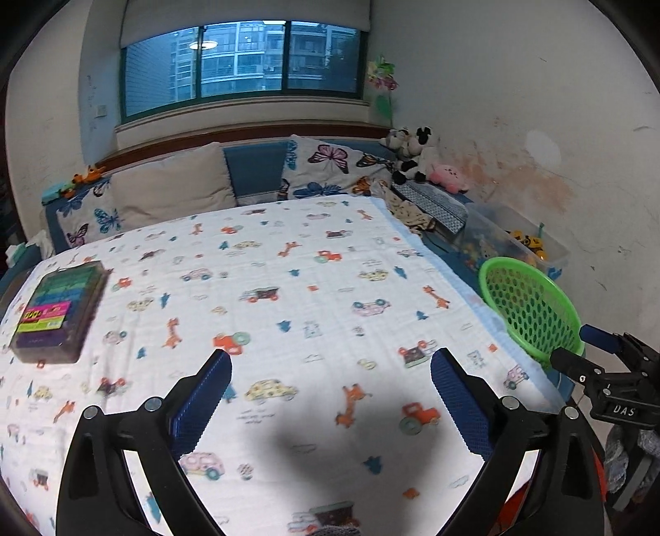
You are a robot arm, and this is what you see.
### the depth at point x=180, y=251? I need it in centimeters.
41.7

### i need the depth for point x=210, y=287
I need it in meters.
0.347

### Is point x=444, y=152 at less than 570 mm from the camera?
No

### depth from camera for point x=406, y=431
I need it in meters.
0.205

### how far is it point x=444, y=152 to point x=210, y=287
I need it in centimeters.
142.3

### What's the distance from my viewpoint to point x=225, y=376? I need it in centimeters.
9.8

